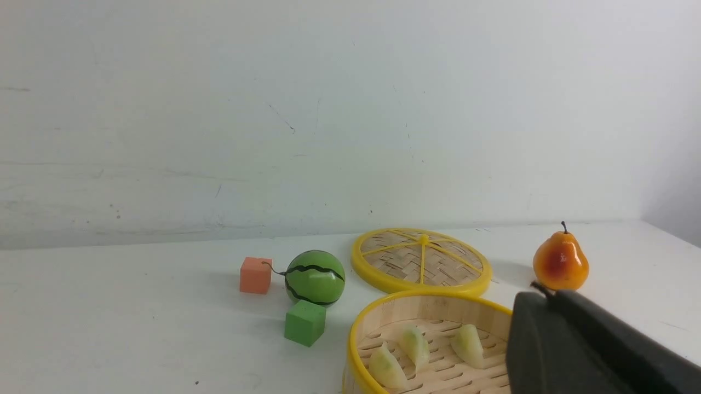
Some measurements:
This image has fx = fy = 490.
Q: Camera distance of point [245, 23]? Use inches.
A: Roughly 27.1 in from the viewpoint.
Q: From point [245, 23], how far is point [596, 344]? Use inches.
A: I get 27.0 in.
Q: closer one? point [585, 160] / point [605, 297]
A: Point [605, 297] is in front.
Q: Give me the range from the camera to point [250, 285]. Use inches.
A: About 25.6 in from the camera.
Q: Need the farther of point [596, 344] and point [124, 39] from the camera.
A: point [124, 39]
Q: I want to know how far point [585, 160] is from point [327, 122]. Use inches.
A: About 21.6 in, straight-line.
